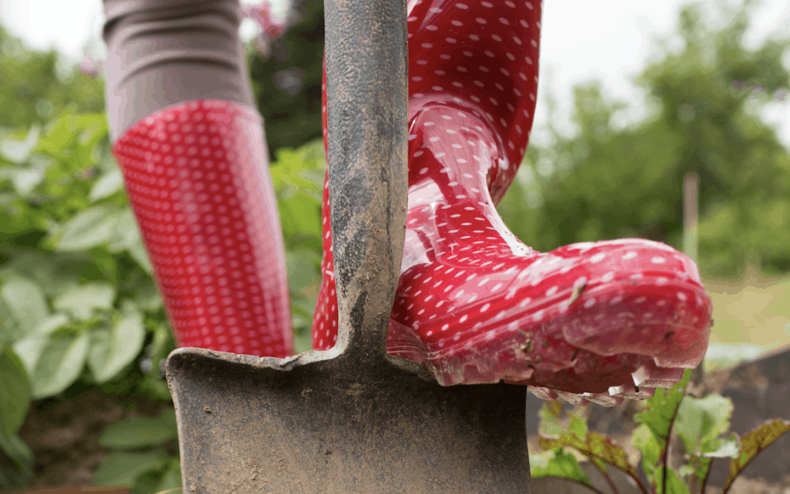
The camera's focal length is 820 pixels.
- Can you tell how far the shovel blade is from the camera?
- That's 459 mm.
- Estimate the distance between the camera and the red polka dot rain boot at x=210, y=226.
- 628 mm from the camera.
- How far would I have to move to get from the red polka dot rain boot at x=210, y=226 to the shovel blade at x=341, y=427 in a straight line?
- Roughly 234 mm in a straight line.
